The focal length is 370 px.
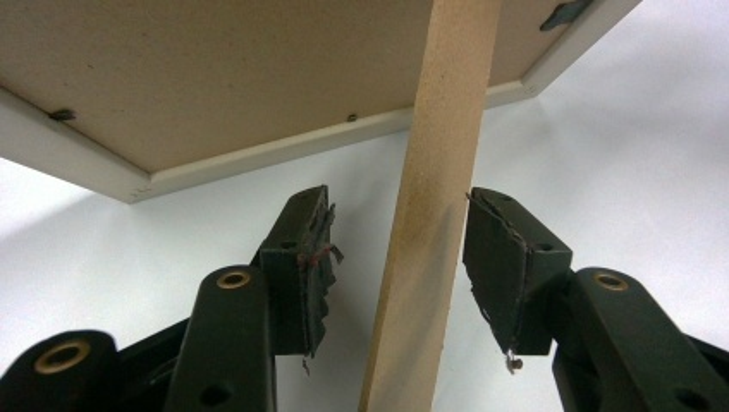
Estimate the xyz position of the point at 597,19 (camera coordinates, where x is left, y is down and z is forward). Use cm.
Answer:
(-10.5, -8.4, 16.6)

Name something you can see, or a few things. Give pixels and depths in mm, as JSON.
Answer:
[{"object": "stand", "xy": [430, 213], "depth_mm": 83}]

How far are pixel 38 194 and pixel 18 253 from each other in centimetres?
3.7

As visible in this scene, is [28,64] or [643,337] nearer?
[643,337]

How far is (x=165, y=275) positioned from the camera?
181mm

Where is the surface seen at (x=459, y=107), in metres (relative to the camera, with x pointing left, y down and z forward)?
(-0.023, -0.023, 0.088)

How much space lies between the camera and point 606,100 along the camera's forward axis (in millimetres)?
232

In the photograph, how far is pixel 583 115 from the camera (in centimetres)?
22.5

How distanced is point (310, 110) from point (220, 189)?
7.1 centimetres

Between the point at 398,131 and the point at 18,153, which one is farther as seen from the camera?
the point at 398,131

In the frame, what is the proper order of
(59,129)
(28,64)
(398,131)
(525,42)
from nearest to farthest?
1. (28,64)
2. (59,129)
3. (525,42)
4. (398,131)

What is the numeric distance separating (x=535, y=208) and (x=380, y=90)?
0.328 ft

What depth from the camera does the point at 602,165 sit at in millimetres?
206

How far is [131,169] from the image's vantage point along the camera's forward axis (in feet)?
0.560

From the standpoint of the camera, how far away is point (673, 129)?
21.8cm

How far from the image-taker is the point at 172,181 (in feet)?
0.634

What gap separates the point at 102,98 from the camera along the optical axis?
0.126 m

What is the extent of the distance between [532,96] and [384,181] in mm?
112
